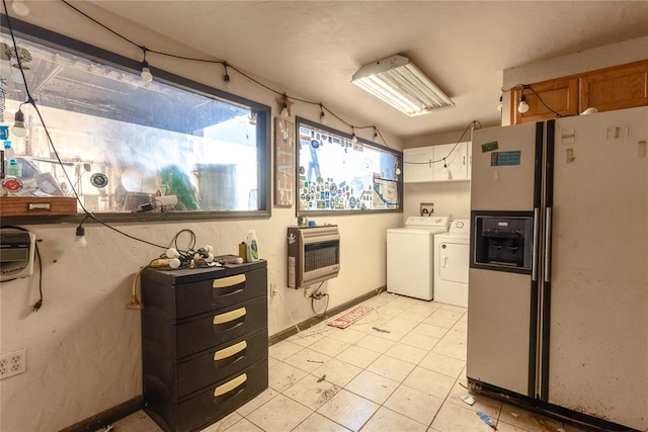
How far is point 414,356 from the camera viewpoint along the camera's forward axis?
2557 mm

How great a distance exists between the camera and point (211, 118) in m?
2.38

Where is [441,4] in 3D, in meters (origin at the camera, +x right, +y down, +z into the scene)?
(0.65, -1.16, 1.64)

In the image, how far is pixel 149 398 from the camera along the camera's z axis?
184 centimetres

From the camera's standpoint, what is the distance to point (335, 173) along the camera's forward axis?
11.9 feet

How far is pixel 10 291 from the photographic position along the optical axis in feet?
4.73

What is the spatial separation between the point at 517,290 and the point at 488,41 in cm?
166

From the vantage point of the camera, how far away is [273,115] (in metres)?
2.73

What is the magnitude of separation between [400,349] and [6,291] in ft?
8.80

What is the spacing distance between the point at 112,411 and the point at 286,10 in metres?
2.56

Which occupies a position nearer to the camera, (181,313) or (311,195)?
(181,313)

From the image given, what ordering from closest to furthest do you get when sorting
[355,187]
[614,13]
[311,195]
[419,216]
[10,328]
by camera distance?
[10,328], [614,13], [311,195], [355,187], [419,216]

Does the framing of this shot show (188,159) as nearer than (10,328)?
No

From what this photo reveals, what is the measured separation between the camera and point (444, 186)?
4621 mm

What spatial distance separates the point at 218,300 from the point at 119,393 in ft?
2.69

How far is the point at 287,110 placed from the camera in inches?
108

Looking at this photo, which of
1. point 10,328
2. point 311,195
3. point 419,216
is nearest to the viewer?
point 10,328

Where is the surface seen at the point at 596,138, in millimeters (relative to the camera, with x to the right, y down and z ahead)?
(1539, -440, 1677)

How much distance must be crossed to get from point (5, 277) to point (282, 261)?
1825 millimetres

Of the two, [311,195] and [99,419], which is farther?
[311,195]

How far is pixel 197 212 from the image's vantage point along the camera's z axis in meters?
2.19

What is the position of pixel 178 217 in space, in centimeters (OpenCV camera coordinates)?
(-101, 1, 207)

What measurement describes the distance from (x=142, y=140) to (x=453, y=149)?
3.87m
